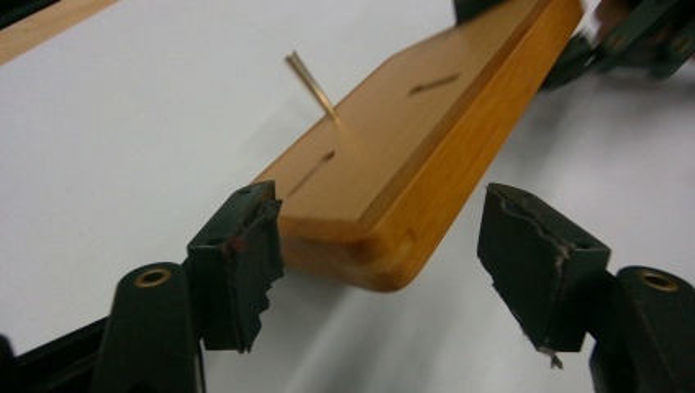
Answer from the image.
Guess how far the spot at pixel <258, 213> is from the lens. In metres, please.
Roughly 0.087 m.
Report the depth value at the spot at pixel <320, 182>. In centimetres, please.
Roughly 13.6 cm.
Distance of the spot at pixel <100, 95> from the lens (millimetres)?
Roughly 251 mm.
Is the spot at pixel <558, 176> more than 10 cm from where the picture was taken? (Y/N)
Y.
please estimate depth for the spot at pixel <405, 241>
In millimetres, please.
Roughly 100 mm.
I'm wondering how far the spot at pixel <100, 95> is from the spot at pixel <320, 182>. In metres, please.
Roughly 0.212 m.
